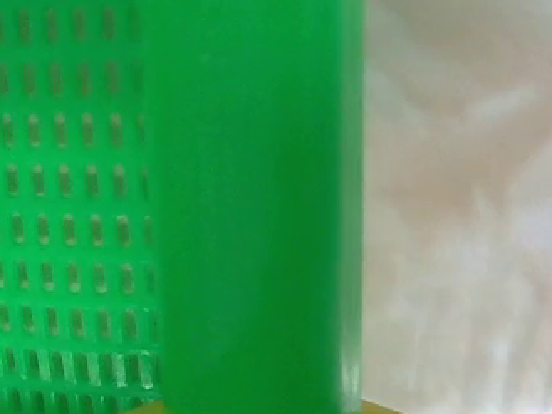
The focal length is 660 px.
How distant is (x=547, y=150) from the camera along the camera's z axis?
0.137 m

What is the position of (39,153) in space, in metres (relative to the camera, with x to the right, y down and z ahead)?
(-0.049, -0.011, 0.136)

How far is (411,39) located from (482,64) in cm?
1.5

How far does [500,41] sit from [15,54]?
0.323ft

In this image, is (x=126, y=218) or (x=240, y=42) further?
(x=126, y=218)

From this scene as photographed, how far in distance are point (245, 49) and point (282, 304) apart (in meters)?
0.020

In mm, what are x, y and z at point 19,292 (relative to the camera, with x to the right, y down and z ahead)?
(-56, 19, 144)

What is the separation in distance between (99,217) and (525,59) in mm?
93

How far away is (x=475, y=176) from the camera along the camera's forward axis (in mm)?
141

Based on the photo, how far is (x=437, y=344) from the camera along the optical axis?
0.499 ft

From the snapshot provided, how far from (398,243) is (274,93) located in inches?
4.05

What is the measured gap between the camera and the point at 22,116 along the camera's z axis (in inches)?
5.29

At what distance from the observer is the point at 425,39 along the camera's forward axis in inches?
5.35

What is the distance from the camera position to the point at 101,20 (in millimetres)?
127

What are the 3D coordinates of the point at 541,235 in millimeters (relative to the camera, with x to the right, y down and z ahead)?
(57, 6, 142)

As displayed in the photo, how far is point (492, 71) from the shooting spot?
135mm

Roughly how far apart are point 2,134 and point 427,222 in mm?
92

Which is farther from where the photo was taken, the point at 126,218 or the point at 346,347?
the point at 126,218

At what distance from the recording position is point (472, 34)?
0.134 m

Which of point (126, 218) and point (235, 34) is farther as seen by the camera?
point (126, 218)

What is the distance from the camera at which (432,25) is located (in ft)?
0.443
